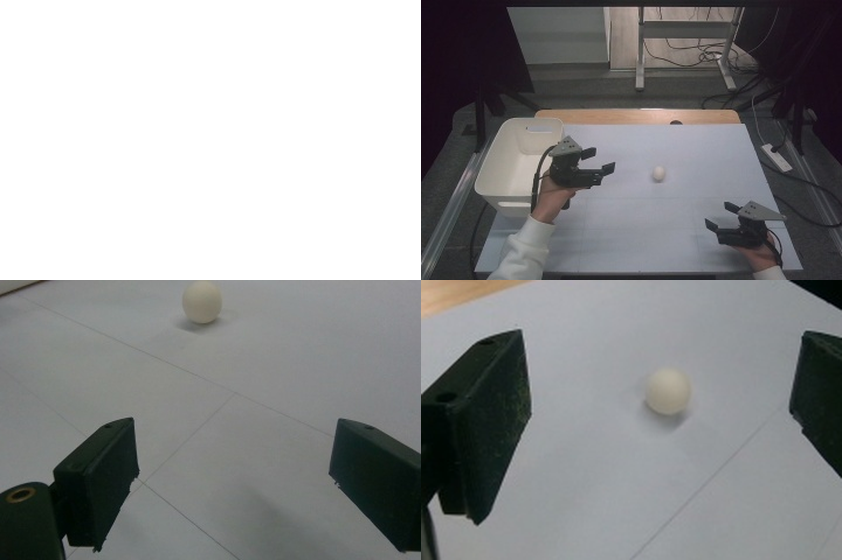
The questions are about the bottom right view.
Teleop here, how wide is the ball seen at column 669, row 391 so I can set the jaws? Reply in plain English. -> My estimate is 39 millimetres.
